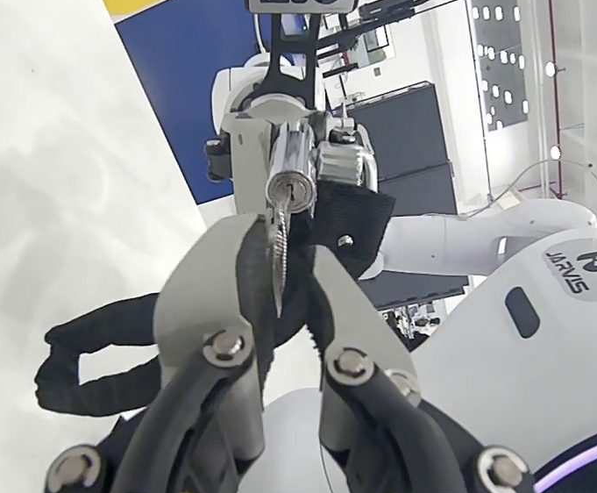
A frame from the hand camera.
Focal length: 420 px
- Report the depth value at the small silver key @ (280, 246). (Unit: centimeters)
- 13.1 cm
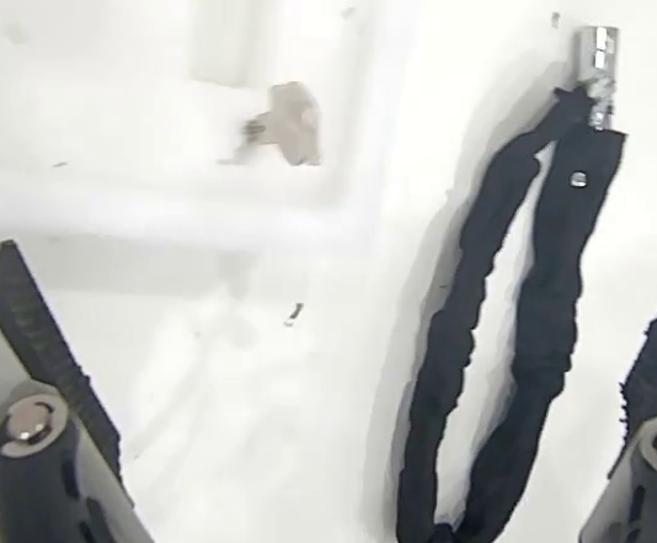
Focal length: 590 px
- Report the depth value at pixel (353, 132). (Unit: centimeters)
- 24.5 cm
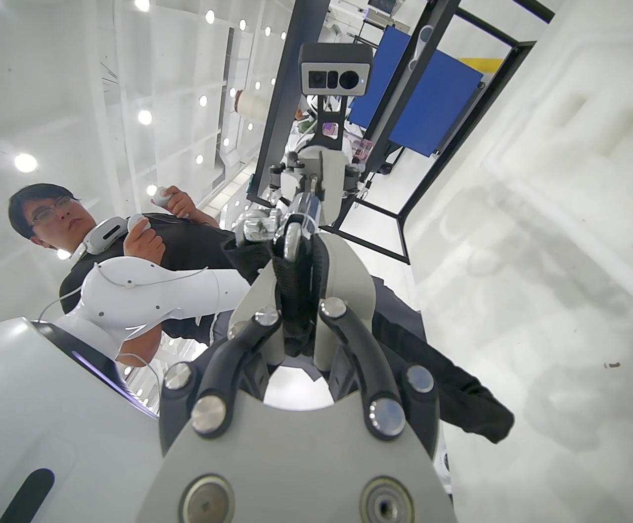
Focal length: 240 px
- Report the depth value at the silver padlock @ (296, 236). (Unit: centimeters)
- 9.5 cm
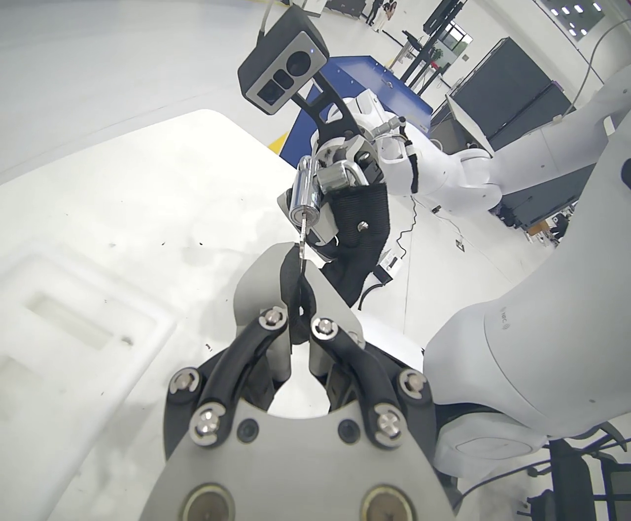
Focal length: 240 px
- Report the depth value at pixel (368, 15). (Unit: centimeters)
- 523.5 cm
